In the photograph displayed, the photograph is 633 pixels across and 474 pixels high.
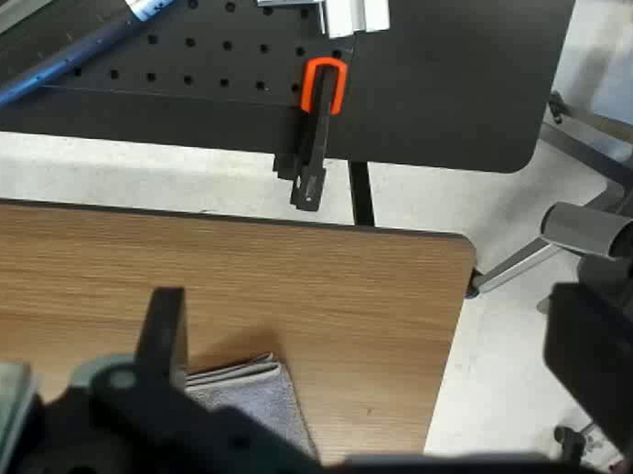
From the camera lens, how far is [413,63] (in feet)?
1.852

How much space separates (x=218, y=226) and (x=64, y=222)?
0.135 m

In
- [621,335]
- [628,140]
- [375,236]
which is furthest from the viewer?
[628,140]

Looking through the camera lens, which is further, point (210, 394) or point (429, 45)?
point (210, 394)

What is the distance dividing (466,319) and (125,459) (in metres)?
1.338

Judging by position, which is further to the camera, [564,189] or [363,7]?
[564,189]

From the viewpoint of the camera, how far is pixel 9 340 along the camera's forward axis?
0.612m

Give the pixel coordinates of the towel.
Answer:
(257, 402)

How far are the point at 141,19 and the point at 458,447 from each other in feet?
4.248

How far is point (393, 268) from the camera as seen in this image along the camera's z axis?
2.082 ft

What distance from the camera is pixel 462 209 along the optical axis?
4.429 ft

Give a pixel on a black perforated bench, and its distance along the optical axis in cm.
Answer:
(220, 121), 56.0 cm

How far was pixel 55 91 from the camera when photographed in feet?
1.740

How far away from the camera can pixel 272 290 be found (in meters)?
0.628

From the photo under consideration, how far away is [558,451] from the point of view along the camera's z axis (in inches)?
61.28

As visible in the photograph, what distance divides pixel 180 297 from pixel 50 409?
0.040m

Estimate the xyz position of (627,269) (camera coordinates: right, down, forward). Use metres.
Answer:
(0.372, 0.040, 0.845)

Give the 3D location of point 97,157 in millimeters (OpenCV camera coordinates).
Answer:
(-414, -150, 1236)

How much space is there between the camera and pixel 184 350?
0.148 m
